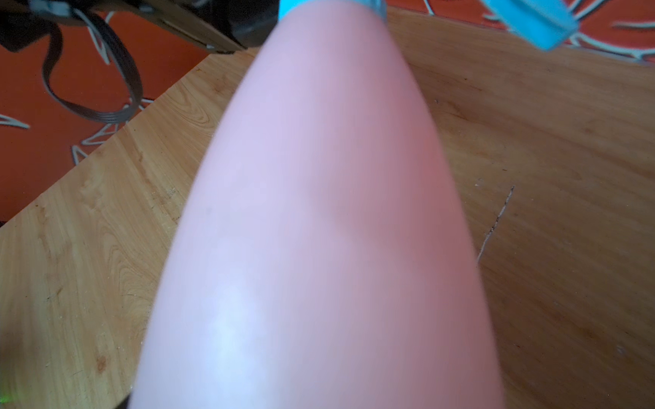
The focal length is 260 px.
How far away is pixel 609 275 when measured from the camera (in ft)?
0.683

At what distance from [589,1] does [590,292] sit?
0.300 meters

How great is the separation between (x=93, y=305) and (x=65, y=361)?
0.055 meters

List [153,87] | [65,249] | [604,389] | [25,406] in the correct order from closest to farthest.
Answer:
[604,389]
[25,406]
[65,249]
[153,87]

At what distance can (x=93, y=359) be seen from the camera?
0.827 ft

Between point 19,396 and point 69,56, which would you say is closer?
point 19,396

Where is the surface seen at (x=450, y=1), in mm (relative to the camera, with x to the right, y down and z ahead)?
(178, -278, 391)

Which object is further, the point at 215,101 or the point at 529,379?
the point at 215,101

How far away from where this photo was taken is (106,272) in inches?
11.81

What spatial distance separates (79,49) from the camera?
1.290 ft

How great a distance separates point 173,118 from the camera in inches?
16.44

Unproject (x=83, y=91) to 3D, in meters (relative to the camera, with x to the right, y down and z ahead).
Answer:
(-0.440, -0.189, 0.423)

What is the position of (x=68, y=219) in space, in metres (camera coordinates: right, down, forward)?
(-0.399, 0.022, 0.360)

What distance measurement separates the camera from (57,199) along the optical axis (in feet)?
1.271

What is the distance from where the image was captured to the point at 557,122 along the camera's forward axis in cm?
27.4

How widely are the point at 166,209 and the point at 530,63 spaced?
478mm

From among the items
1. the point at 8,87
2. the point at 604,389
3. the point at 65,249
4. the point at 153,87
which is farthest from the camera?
the point at 153,87

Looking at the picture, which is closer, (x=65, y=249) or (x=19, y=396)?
(x=19, y=396)

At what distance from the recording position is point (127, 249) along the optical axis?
1.017 feet

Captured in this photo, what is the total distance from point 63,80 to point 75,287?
0.336 meters

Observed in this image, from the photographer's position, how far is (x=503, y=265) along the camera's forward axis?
0.224m

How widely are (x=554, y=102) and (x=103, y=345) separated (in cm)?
53.5

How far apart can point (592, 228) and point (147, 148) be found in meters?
0.548
